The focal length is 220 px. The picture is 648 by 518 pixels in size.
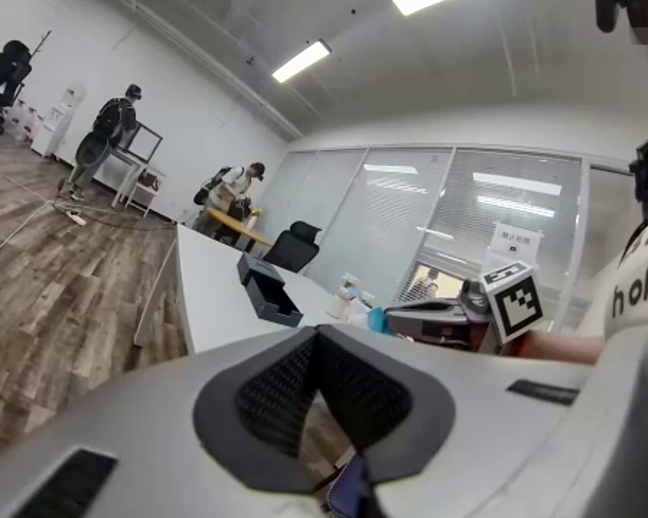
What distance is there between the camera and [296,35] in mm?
2284

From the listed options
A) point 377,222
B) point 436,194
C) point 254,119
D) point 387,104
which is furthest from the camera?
point 254,119

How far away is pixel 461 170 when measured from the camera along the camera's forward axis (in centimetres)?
167.1

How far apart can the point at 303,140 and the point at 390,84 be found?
1903mm

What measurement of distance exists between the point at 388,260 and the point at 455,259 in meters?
0.56

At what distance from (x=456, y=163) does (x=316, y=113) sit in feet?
9.55

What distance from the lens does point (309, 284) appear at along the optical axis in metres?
1.43

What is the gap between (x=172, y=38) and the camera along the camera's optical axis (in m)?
1.88

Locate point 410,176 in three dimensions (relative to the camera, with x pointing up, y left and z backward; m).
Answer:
(0.811, -0.896, -2.038)

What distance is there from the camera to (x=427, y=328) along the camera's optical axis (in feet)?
0.84

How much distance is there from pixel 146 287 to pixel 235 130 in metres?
3.27

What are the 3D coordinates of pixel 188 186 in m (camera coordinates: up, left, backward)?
(1.205, 2.387, -3.242)

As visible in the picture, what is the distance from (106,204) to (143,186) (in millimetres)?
670

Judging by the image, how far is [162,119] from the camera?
8.294 ft

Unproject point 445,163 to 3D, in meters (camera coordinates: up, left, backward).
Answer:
(0.864, -1.176, -1.811)

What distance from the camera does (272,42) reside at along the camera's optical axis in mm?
2531

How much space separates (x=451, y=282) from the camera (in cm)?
151.0

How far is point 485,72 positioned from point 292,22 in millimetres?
2829

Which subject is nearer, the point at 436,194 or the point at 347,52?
the point at 436,194

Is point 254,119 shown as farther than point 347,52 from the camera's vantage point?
Yes

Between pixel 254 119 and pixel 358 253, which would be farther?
pixel 254 119

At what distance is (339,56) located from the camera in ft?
8.20

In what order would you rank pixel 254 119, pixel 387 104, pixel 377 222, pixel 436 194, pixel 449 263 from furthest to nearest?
pixel 254 119, pixel 387 104, pixel 377 222, pixel 436 194, pixel 449 263
